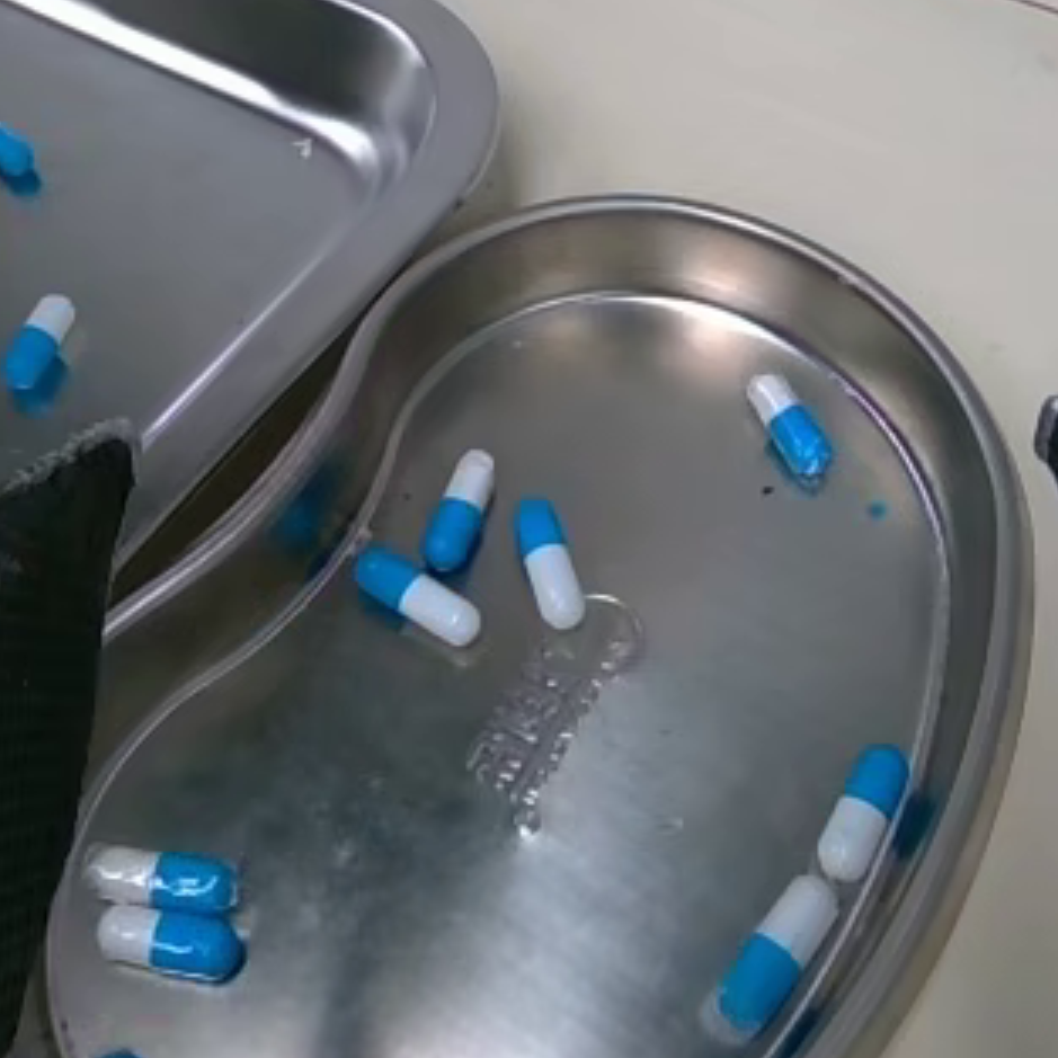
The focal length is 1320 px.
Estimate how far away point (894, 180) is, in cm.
25.8
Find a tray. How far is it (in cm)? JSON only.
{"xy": [491, 924], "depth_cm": 17.8}
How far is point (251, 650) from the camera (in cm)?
20.2
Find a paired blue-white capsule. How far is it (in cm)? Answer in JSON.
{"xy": [799, 441], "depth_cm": 21.7}
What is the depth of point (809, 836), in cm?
18.3
